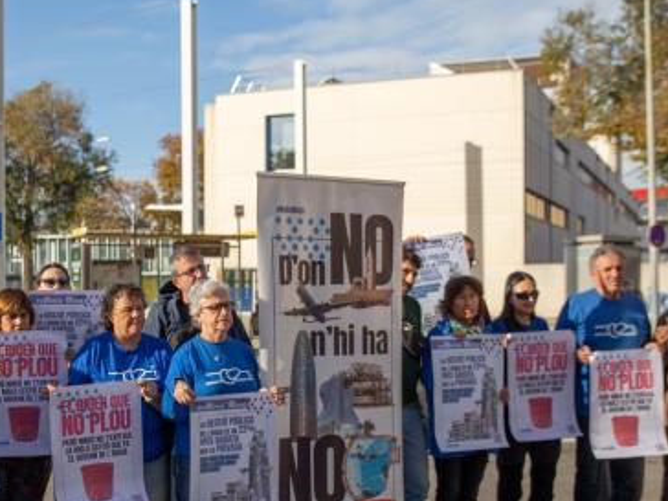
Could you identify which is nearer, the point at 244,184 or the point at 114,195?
the point at 244,184

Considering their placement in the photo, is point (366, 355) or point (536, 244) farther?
point (536, 244)

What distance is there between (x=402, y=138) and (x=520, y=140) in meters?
5.03

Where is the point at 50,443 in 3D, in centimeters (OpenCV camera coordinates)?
(-169, 115, 603)

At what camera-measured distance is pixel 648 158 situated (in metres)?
27.4

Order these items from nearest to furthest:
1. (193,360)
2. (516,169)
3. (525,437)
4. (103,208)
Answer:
(193,360) < (525,437) < (516,169) < (103,208)

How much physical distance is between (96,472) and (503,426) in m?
2.81

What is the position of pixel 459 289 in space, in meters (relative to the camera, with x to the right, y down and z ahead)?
(0.83, 0.26, 7.09)

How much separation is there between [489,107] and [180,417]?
4135 cm

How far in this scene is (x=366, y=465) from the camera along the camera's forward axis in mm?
6448

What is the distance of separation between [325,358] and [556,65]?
24314 millimetres

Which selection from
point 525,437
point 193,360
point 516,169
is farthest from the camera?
point 516,169

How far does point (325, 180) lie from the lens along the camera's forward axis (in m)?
6.37

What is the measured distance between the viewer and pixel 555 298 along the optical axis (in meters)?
44.3

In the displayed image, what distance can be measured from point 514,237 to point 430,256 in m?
35.5

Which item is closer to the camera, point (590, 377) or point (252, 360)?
point (252, 360)

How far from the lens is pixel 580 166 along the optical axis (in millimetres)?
65993

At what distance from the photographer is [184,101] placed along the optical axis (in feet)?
87.2

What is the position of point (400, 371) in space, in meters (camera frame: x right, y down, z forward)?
(0.43, 0.78, 6.72)

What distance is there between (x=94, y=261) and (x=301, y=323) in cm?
1521

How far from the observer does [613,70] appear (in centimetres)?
2979

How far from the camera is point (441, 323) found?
7087 millimetres

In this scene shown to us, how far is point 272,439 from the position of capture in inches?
235
